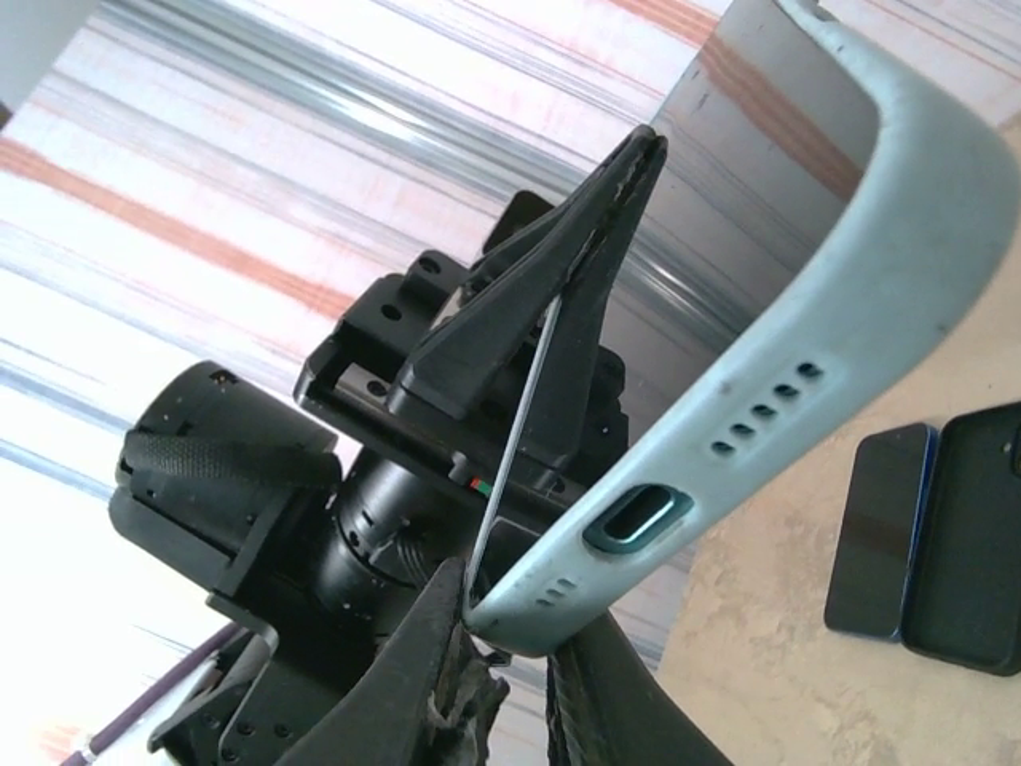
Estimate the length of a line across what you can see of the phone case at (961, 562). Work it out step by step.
Actual size ~ 15.0 cm
Endpoints: (961, 417), (961, 664)
Apparent size = 664 - 417 = 247 px
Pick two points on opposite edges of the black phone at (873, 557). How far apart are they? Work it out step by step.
Actual size ~ 14.4 cm
Endpoints: (859, 633), (899, 428)
Apparent size = sqrt((899 - 859)**2 + (633 - 428)**2) = 209 px
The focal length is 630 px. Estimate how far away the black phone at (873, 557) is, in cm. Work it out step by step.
Depth = focal length * actual size / apparent size = 630 * 14.4 / 209 = 43.4 cm
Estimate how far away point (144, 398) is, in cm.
70.2
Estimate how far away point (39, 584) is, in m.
0.647
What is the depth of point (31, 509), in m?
0.660
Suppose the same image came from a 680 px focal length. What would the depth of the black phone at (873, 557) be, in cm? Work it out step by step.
Depth = focal length * actual size / apparent size = 680 * 14.4 / 209 = 46.9 cm
